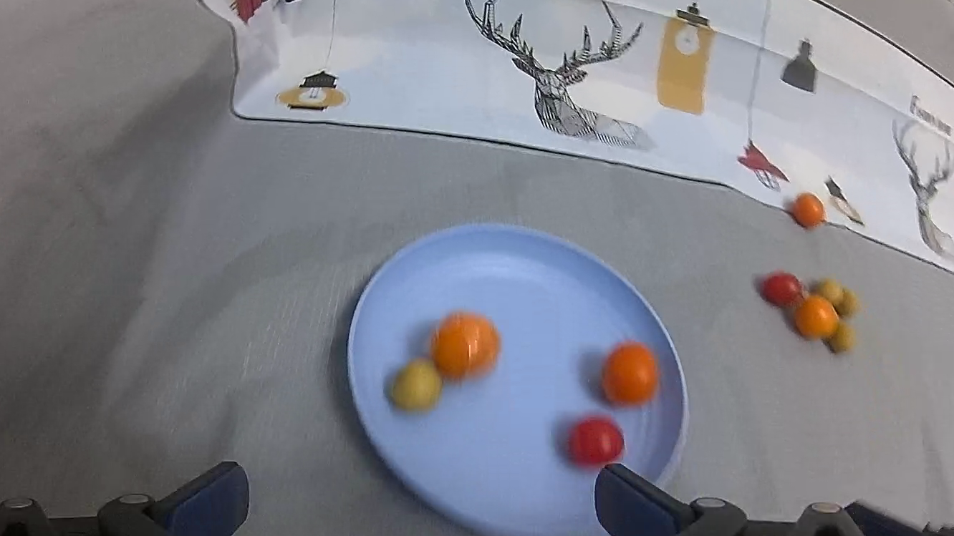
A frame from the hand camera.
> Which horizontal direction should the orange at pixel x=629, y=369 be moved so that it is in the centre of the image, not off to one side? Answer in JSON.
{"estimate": "left"}
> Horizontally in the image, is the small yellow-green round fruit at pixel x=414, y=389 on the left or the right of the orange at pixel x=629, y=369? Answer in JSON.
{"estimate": "left"}
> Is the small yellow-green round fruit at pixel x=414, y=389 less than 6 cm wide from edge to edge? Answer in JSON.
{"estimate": true}
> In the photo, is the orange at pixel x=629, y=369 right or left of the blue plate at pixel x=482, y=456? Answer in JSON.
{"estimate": "right"}
